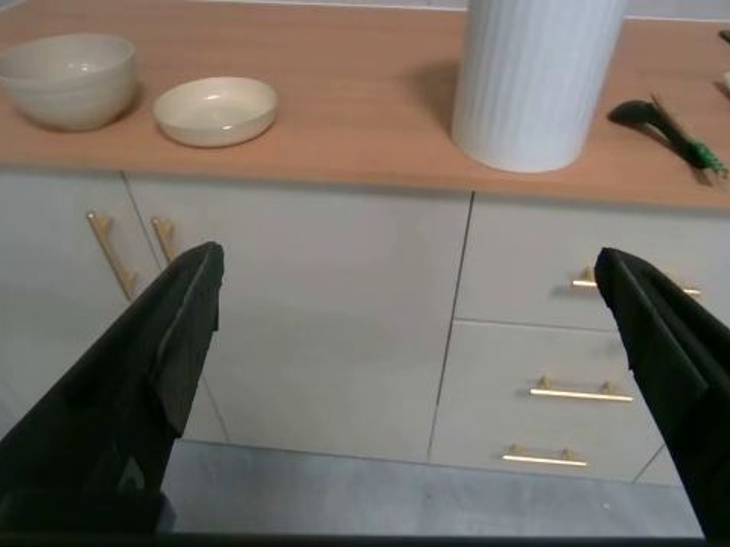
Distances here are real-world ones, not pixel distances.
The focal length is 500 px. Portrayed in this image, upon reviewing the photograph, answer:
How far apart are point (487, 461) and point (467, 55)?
0.81 m

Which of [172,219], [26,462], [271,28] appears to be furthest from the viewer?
[271,28]

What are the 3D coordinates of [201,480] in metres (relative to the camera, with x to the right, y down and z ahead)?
(-0.349, 0.444, 1.068)

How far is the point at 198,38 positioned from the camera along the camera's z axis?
31.55 inches

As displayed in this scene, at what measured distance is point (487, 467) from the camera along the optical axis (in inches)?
40.91

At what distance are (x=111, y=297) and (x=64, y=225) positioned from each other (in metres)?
0.14

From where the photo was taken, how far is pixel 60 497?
66 millimetres

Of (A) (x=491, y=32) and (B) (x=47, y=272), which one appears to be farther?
(B) (x=47, y=272)

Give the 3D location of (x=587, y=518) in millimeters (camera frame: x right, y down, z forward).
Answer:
(455, 502, 1002)

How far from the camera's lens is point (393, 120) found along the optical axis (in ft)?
1.97

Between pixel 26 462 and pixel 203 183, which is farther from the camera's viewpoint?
pixel 203 183

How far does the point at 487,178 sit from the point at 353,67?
0.33 metres

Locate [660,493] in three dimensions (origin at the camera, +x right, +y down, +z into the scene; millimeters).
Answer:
(625, 465, 1033)

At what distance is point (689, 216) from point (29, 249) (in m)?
0.81

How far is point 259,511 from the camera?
3.369 ft

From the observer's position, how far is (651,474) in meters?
1.01

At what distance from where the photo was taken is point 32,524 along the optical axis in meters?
0.06

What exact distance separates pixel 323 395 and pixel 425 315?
291 mm

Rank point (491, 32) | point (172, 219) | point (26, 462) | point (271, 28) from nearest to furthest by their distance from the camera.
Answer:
point (26, 462)
point (491, 32)
point (172, 219)
point (271, 28)

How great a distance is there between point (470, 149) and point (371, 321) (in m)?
0.29

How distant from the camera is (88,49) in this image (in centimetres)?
59.5

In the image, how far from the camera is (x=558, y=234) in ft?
1.86
